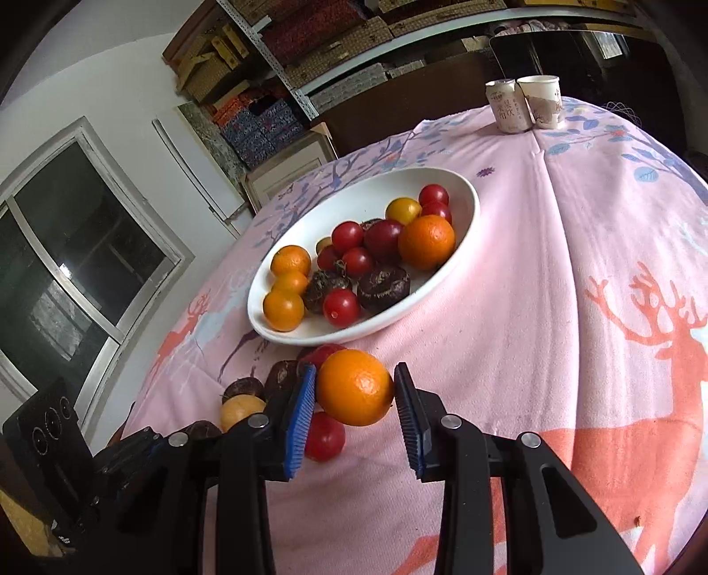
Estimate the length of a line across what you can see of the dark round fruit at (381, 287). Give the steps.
True span ≈ 4.1 cm
Opposite edges: (359, 302), (407, 272)
Apparent span = √((407 − 359)² + (302 − 272)²) = 57 px
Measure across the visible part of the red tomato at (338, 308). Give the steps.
True span ≈ 2.8 cm
Opposite edges: (323, 308), (359, 308)
Apparent span = 359 − 323 = 36 px
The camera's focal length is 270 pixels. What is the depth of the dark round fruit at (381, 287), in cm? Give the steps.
Depth = focal length × true span / apparent span = 270 × 4.1 / 57 = 19.4 cm
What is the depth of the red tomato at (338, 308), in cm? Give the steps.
Depth = focal length × true span / apparent span = 270 × 2.8 / 36 = 21.0 cm
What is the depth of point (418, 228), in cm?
18.9
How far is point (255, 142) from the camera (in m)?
1.37
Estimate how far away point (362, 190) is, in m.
0.35
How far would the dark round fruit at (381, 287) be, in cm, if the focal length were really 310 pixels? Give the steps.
Depth = focal length × true span / apparent span = 310 × 4.1 / 57 = 22.3 cm
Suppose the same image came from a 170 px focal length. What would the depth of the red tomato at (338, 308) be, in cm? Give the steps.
Depth = focal length × true span / apparent span = 170 × 2.8 / 36 = 13.2 cm
